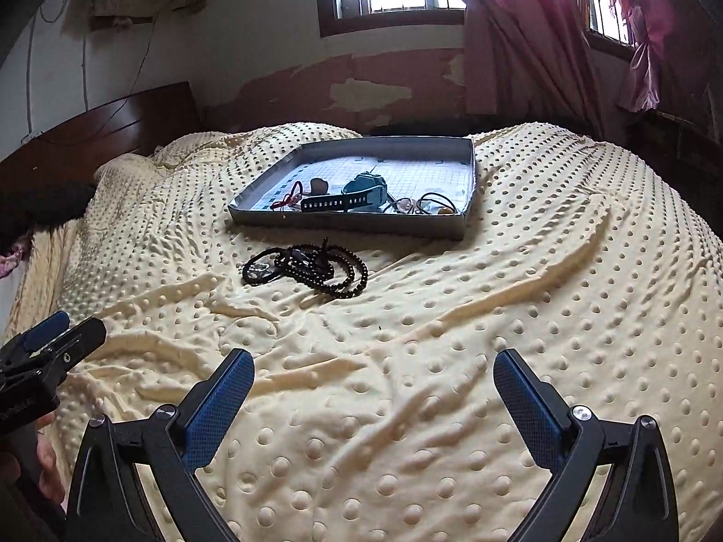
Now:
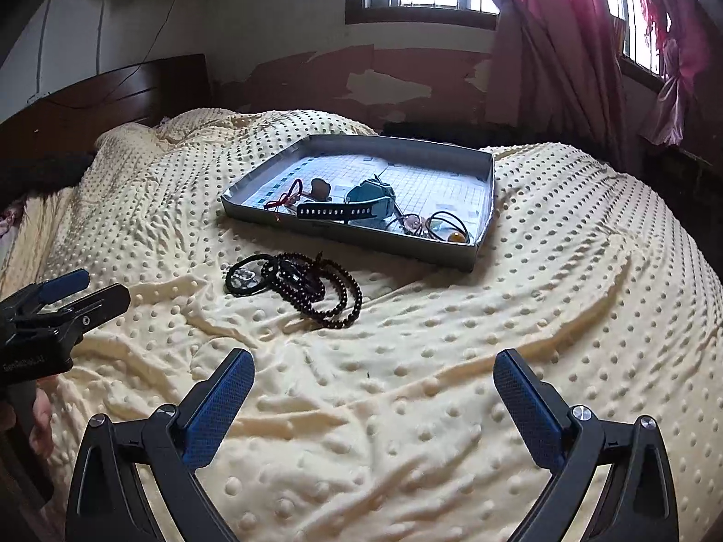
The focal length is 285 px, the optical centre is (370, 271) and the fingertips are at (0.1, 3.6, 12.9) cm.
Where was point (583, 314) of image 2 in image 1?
[568, 258]
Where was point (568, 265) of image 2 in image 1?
[551, 223]
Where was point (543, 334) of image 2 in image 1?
[532, 278]
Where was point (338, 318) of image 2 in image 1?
[348, 289]
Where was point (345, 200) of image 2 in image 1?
[342, 192]
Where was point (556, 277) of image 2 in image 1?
[540, 233]
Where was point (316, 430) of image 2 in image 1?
[338, 376]
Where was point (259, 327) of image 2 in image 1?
[278, 305]
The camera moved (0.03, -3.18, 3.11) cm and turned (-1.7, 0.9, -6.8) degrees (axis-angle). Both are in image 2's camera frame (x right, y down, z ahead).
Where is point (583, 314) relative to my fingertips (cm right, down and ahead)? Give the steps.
Match in image 1: (568, 258)
Lens distortion: too large to triangulate
Estimated depth ~ 18.4 cm
Right of the camera ~ 17.5 cm
Down from the camera ~ 3.6 cm
Offset = (right, down, depth) - fingertips = (17.5, 3.6, 18.4) - (0.1, 3.6, 12.9) = (17.4, 0.0, 5.5) cm
Between the fingers? no
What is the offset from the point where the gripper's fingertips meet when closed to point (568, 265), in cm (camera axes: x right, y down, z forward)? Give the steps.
Match in image 1: (551, 223)
Lens distortion: too large to triangulate
Estimated depth ~ 23.9 cm
Right of the camera ~ 20.2 cm
Down from the camera ~ -0.5 cm
Offset = (right, down, depth) - fingertips = (20.2, -0.5, 23.9) - (0.1, 3.6, 12.9) = (20.1, -4.1, 11.0) cm
Between the fingers? no
